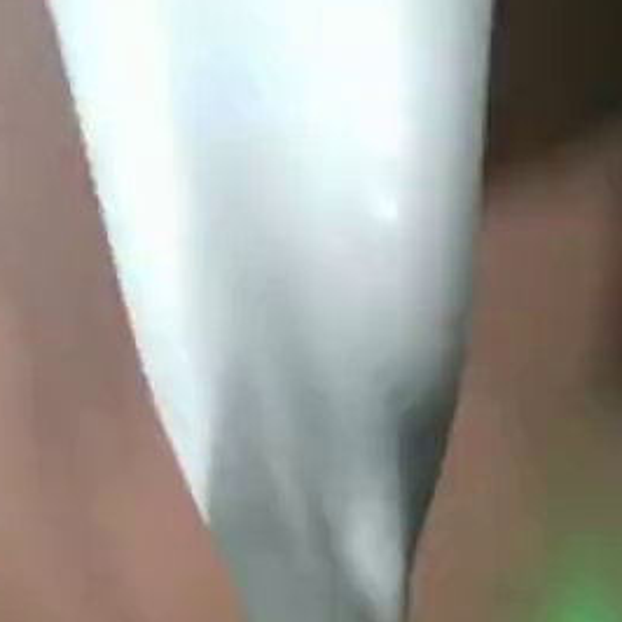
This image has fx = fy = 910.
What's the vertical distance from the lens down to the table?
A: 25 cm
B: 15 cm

B

